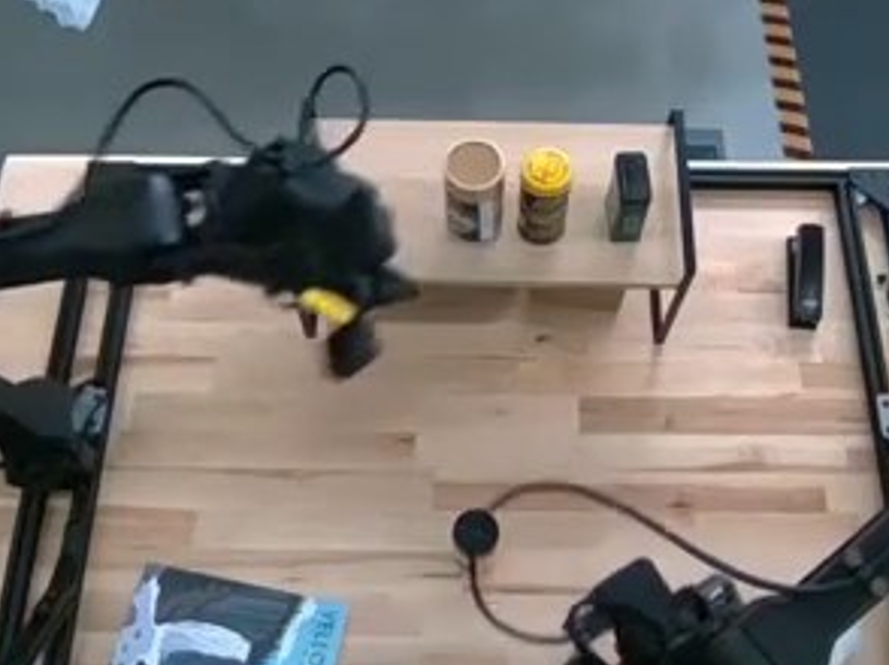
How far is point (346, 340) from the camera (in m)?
0.77
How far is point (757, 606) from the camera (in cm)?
61.1
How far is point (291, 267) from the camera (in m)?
0.76
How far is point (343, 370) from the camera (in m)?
0.78
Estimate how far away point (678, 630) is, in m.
0.73
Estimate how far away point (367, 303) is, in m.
0.81
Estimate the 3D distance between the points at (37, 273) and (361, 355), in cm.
24.2
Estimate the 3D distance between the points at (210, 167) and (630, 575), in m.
0.45
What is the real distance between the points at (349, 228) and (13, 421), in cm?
37.9
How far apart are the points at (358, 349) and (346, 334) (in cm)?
1.8
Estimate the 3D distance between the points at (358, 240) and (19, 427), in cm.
38.8
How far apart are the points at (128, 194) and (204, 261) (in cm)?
7.2
